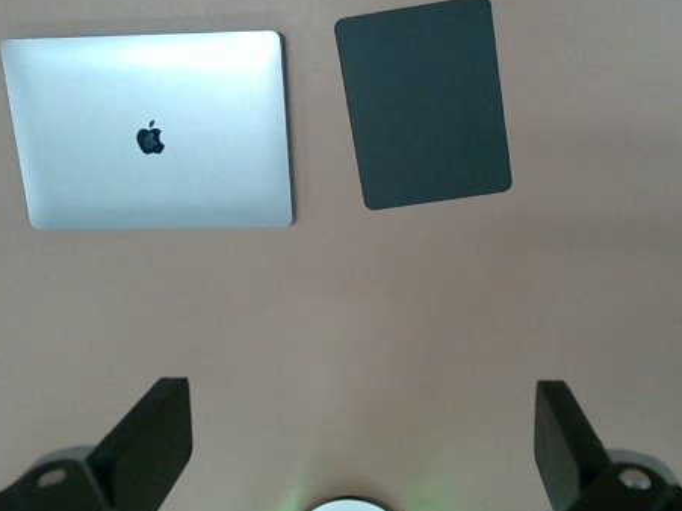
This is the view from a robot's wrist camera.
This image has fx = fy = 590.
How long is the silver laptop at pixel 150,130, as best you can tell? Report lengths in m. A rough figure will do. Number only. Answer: 0.30
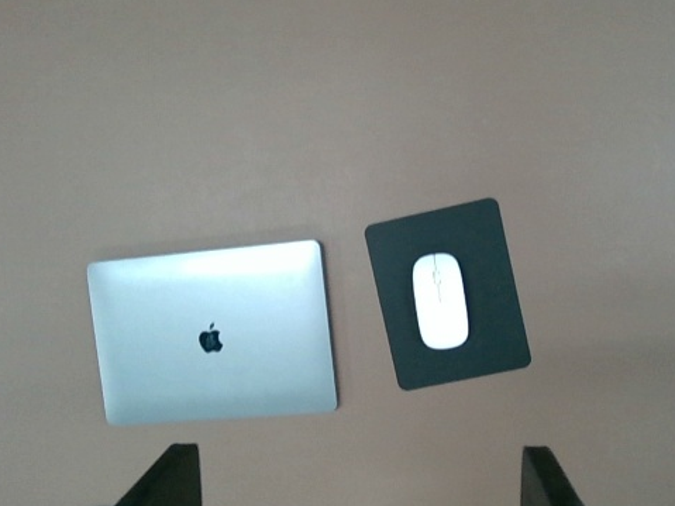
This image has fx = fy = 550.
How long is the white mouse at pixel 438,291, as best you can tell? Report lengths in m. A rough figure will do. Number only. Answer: 0.11
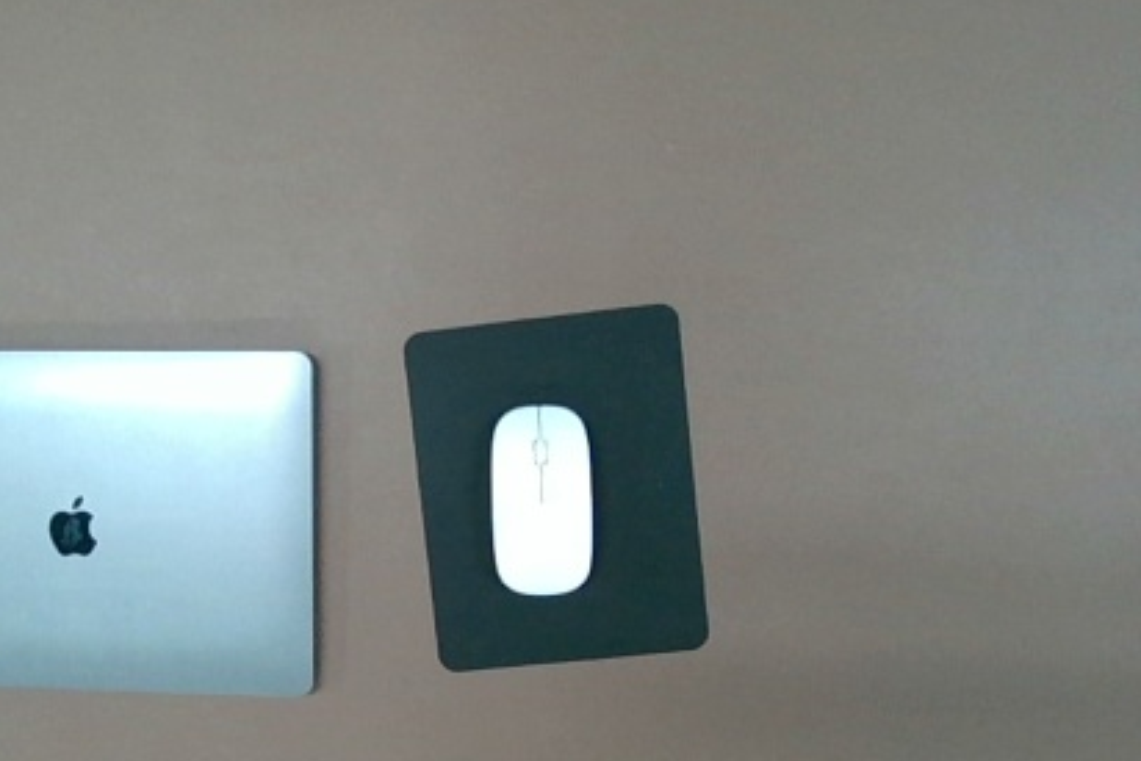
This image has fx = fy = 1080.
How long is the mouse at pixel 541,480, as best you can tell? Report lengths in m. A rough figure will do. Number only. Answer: 0.11
